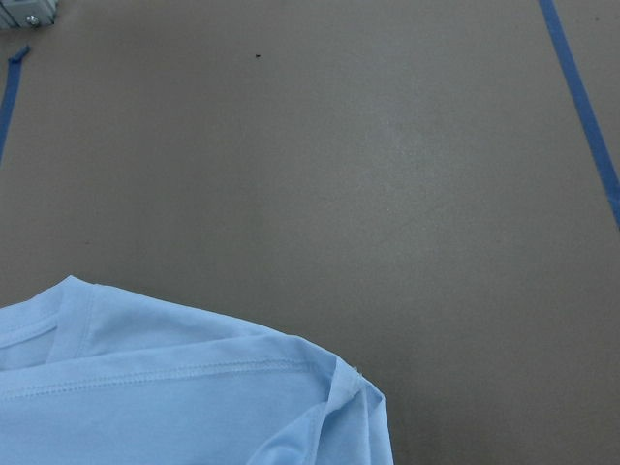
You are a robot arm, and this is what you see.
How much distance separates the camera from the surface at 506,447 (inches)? It's roughly 8.8 in from the lens.
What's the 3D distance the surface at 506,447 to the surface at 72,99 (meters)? I'd say 0.356 m.
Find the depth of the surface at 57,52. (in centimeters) Estimated at 34.5 cm.
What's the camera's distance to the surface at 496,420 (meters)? The depth is 0.229 m.
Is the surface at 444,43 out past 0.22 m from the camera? yep
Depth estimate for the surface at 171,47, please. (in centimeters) The surface at 171,47 sits about 34.0 cm away.
